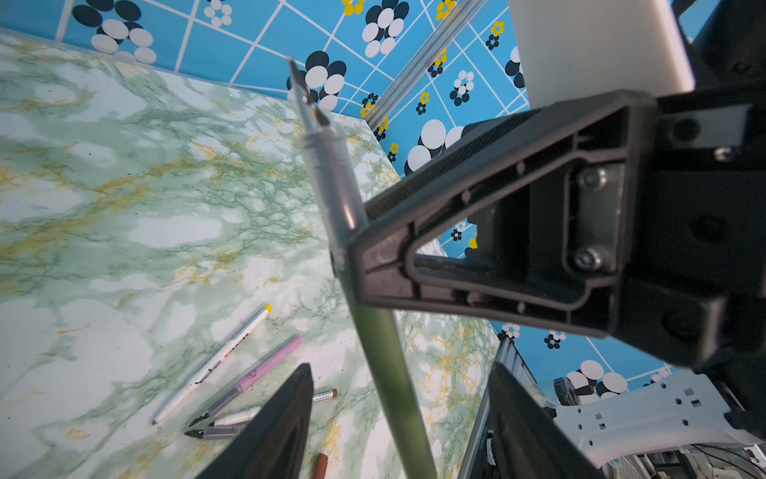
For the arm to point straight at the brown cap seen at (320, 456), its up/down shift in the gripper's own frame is 244 mm down.
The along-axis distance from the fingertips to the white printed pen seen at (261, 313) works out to 174 mm.
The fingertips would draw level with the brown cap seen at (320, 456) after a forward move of 87 mm.
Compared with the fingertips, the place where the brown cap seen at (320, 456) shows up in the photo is lower.
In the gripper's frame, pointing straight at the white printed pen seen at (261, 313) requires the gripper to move down.
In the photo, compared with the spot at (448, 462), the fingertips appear higher.
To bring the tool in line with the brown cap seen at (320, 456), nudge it left.
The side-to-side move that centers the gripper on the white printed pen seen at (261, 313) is 157 mm to the left.
